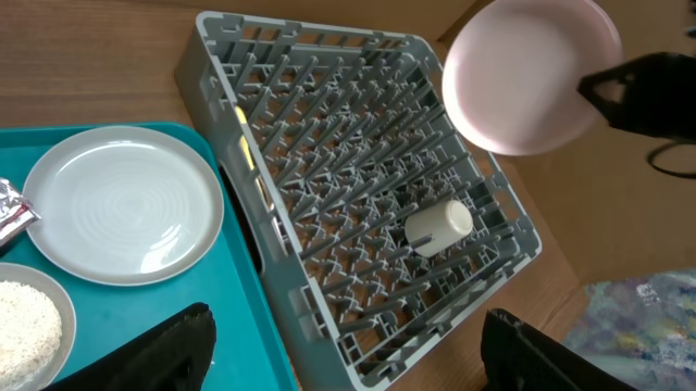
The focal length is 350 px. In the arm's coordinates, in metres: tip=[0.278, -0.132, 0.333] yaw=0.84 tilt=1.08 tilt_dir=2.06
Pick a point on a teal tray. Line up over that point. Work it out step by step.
Teal tray: at (120, 311)
Spot straight below the gripper: (157, 375)
Gap right in the image ≈ -0.048 m
Gap up in the image ≈ 0.055 m
Image right, in the arm's axes = (cos(yaw), sin(yaw)) = (cos(0.84), sin(0.84)) = (0.667, 0.745)
Image up, in the arm's axes = (-sin(yaw), cos(yaw)) = (-0.745, 0.667)
Move = gap right × image right + gap up × image up = -0.048 × (0.667, 0.745) + 0.055 × (-0.745, 0.667) = (-0.073, 0.001) m
Goal = tip + move = (0.278, -0.132) + (-0.073, 0.001) = (0.205, -0.131) m
Distance to move = √((-0.073)² + 0.001²) = 0.073 m
Lined up already (within 0.02 m)? 0.073 ≥ 0.02, so no
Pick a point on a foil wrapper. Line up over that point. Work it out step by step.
Foil wrapper: at (17, 215)
Spot straight below the gripper: (157, 375)
Gap right in the image ≈ -0.147 m
Gap up in the image ≈ 0.118 m
Image right, in the arm's axes = (cos(yaw), sin(yaw)) = (cos(0.84), sin(0.84)) = (0.667, 0.745)
Image up, in the arm's axes = (-sin(yaw), cos(yaw)) = (-0.745, 0.667)
Move = gap right × image right + gap up × image up = -0.147 × (0.667, 0.745) + 0.118 × (-0.745, 0.667) = (-0.186, -0.031) m
Goal = tip + move = (0.278, -0.132) + (-0.186, -0.031) = (0.092, -0.163) m
Distance to move = √((-0.186)² + (-0.031)²) = 0.189 m
Lined up already (within 0.02 m)? 0.189 ≥ 0.02, so no
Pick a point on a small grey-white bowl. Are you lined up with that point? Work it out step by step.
Small grey-white bowl: at (17, 273)
Spot straight below the gripper: (157, 375)
Gap right in the image ≈ -0.130 m
Gap up in the image ≈ 0.070 m
Image right, in the arm's axes = (cos(yaw), sin(yaw)) = (cos(0.84), sin(0.84)) = (0.667, 0.745)
Image up, in the arm's axes = (-sin(yaw), cos(yaw)) = (-0.745, 0.667)
Move = gap right × image right + gap up × image up = -0.130 × (0.667, 0.745) + 0.070 × (-0.745, 0.667) = (-0.139, -0.050) m
Goal = tip + move = (0.278, -0.132) + (-0.139, -0.050) = (0.139, -0.182) m
Distance to move = √((-0.139)² + (-0.050)²) = 0.148 m
Lined up (within 0.02 m)? 0.148 ≥ 0.02, so no
